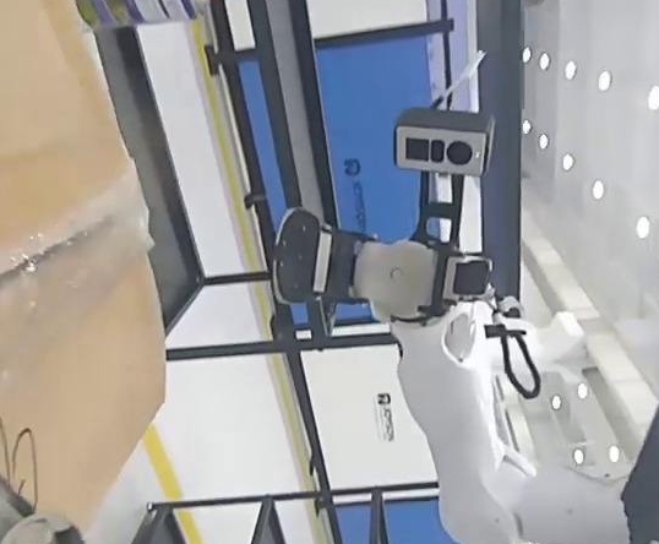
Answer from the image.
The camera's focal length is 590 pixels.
viewer distance to the spot at pixel x=295, y=4:
115.7 centimeters
distance from camera to the spot at pixel x=649, y=343:
555.8 centimeters
nearer to lens (the spot at pixel x=398, y=91 / the spot at pixel x=439, y=353):
the spot at pixel x=439, y=353
depth of the spot at pixel x=364, y=290:
40.0 centimeters
excess range of the spot at pixel x=181, y=108 relative to the spot at pixel x=137, y=308:
241.4 centimeters
